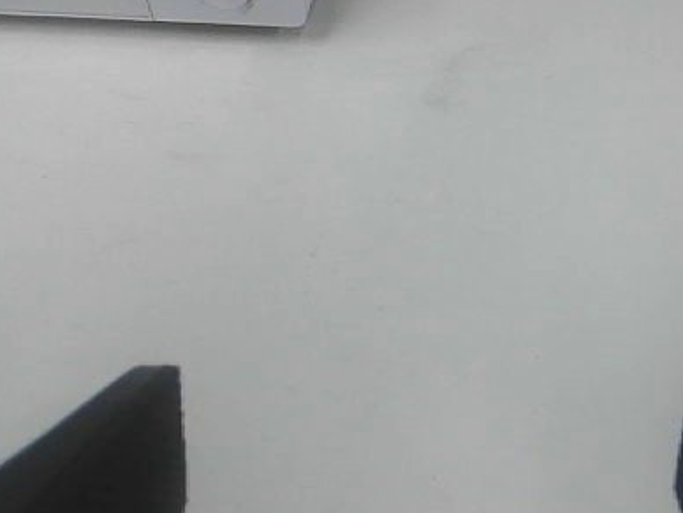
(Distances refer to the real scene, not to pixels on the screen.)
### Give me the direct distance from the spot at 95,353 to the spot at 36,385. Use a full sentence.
The 3D distance between the spot at 95,353 and the spot at 36,385 comes to 3 cm.

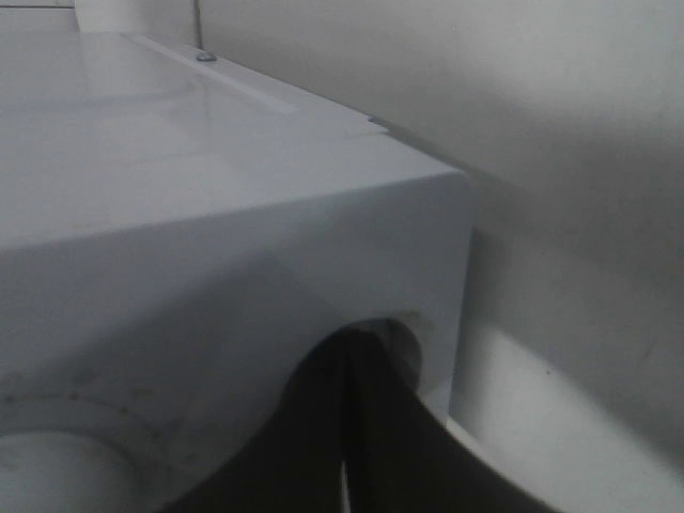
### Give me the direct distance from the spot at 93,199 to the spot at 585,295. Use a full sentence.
The 3D distance between the spot at 93,199 and the spot at 585,295 comes to 10 cm.

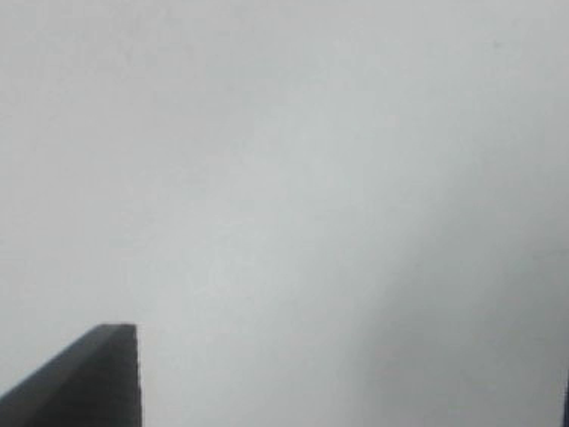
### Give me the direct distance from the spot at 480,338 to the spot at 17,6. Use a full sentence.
The 3D distance between the spot at 480,338 and the spot at 17,6 comes to 18 cm.

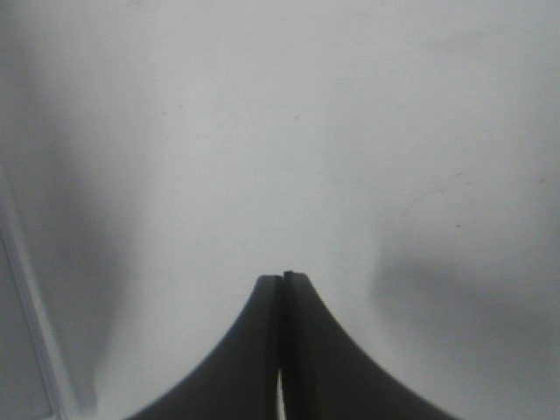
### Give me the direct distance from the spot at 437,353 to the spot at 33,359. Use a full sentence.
The 3D distance between the spot at 437,353 and the spot at 33,359 comes to 22 cm.

